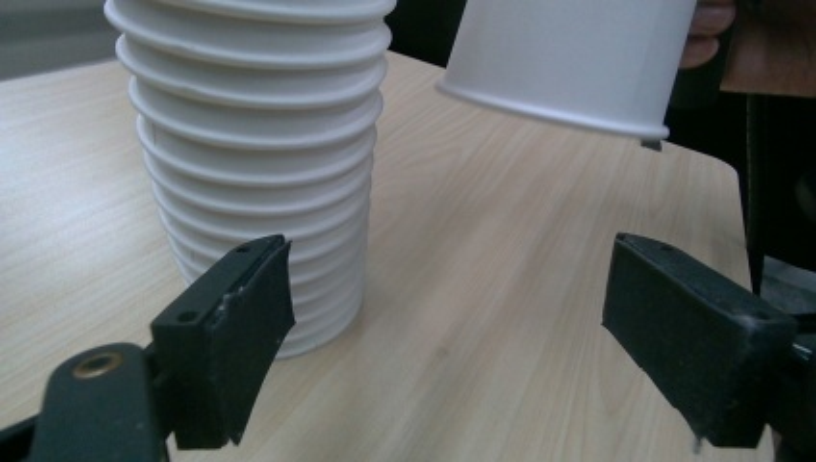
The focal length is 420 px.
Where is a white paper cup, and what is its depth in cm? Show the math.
Position in the image: (568, 62)
Edges: (459, 31), (676, 71)
Size in the image = sqrt((676 - 459)^2 + (71 - 31)^2) = 221 px
Physical size: about 7.0 cm
Distance = focal length * physical size / size in the image = 420 * 7.0 / 221 = 13.3 cm
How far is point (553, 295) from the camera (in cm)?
25.1
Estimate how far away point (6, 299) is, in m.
0.198
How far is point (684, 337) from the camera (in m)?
0.073
